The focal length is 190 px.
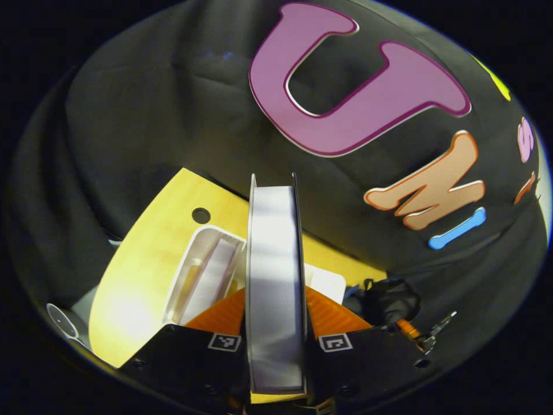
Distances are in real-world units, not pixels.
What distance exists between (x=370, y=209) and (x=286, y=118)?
31.5 cm

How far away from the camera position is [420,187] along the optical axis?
0.310m

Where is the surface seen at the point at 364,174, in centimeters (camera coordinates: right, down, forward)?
(18.4, -7.8, 34.9)

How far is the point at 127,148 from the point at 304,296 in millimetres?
492

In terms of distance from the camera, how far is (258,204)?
145 mm

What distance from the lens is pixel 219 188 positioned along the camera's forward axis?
52.6 centimetres

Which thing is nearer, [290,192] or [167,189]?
[290,192]

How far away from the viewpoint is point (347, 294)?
53.9cm

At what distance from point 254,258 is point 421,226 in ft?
1.823

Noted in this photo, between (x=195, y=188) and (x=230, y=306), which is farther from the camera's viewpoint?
(x=195, y=188)

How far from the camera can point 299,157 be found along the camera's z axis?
1.192 feet

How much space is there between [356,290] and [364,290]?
0.138ft

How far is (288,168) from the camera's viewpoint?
39.8cm

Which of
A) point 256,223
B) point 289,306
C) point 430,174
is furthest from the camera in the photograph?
point 430,174

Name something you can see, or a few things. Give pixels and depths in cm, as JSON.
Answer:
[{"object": "white-paged book", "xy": [276, 276], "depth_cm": 11.0}]

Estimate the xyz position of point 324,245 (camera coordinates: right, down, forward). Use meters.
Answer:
(0.175, 0.157, 0.649)

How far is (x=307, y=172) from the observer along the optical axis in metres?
0.391

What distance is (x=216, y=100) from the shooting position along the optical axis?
28.3cm
